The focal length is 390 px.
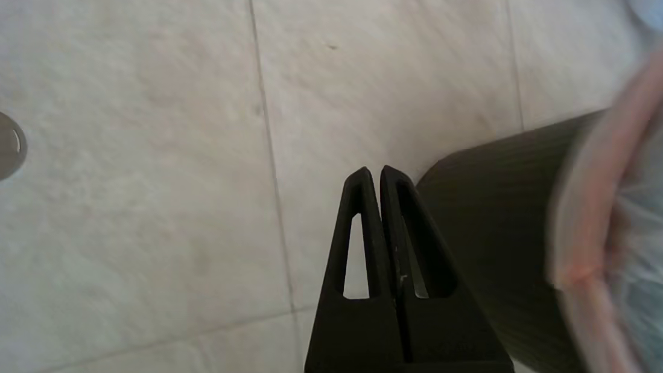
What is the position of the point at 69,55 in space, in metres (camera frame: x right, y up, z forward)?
(-0.214, 0.106, 0.327)

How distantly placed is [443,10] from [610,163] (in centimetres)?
32.7

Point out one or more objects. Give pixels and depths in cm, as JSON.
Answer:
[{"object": "bin", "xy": [498, 247], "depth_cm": 26.8}]

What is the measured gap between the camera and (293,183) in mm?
386

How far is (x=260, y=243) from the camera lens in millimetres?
373

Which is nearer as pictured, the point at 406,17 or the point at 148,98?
the point at 148,98

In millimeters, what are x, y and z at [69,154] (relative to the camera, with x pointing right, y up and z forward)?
(-213, 26, 325)

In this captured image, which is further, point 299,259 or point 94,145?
point 299,259

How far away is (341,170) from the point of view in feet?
1.32

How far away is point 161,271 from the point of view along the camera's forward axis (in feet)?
1.13

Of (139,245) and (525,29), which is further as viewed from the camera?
(525,29)

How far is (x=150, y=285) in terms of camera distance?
0.34m

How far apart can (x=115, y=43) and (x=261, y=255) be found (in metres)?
0.22

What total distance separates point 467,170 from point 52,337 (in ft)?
1.21

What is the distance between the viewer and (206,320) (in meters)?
0.35

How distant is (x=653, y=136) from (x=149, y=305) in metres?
0.37

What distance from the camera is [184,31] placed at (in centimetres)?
35.8

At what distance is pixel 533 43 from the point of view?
483 mm
